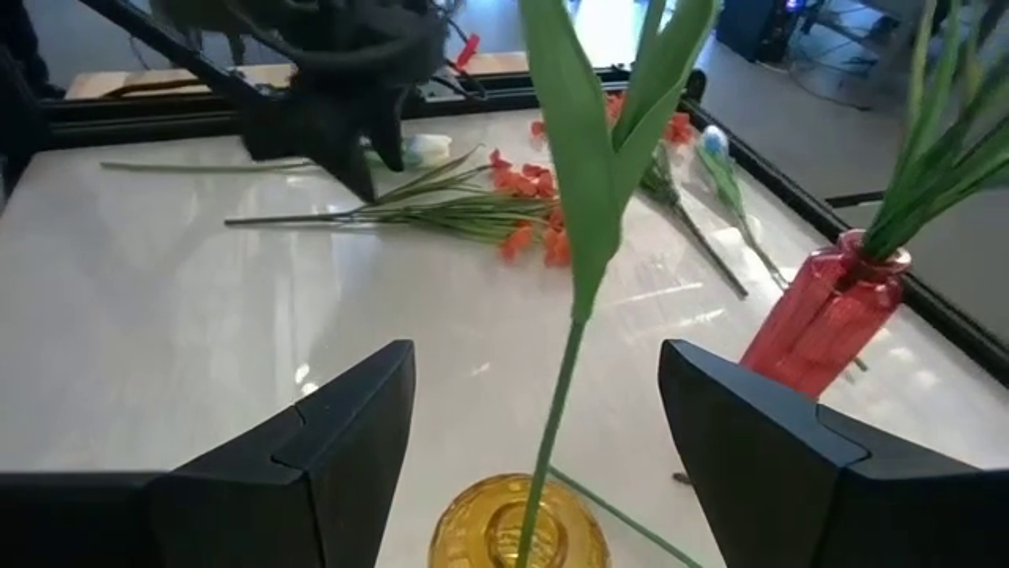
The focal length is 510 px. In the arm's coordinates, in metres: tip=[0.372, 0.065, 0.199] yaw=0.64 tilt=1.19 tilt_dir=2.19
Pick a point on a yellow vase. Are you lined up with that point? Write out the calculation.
Yellow vase: pixel (475, 543)
Spot straight below the gripper: (516, 555)
Gap right in the image ~ -0.015 m
Gap up in the image ~ 0.006 m
Image right, in the arm's axes = (cos(yaw), sin(yaw)) = (cos(0.64), sin(0.64)) = (0.802, 0.597)
Image up, in the arm's axes = (-sin(yaw), cos(yaw)) = (-0.597, 0.802)
Move = gap right * image right + gap up * image up = -0.015 * (0.802, 0.597) + 0.006 * (-0.597, 0.802) = (-0.016, -0.004) m
New position = tip + move = (0.372, 0.065) + (-0.016, -0.004) = (0.356, 0.061) m
Distance to move = sqrt((-0.016)**2 + (-0.004)**2) = 0.016 m
Lined up (within 0.02 m)? 0.016 < 0.02, so yes
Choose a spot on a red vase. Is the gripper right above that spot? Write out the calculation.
Red vase: pixel (839, 302)
Spot straight below the gripper: (516, 555)
Gap right in the image ~ 0.178 m
Gap up in the image ~ 0.128 m
Image right, in the arm's axes = (cos(yaw), sin(yaw)) = (cos(0.64), sin(0.64)) = (0.802, 0.597)
Image up, in the arm's axes = (-sin(yaw), cos(yaw)) = (-0.597, 0.802)
Move = gap right * image right + gap up * image up = 0.178 * (0.802, 0.597) + 0.128 * (-0.597, 0.802) = (0.066, 0.209) m
New position = tip + move = (0.372, 0.065) + (0.066, 0.209) = (0.438, 0.274) m
Distance to move = sqrt(0.066**2 + 0.209**2) = 0.219 m
Lined up (within 0.02 m)? 0.219 >= 0.02, so no
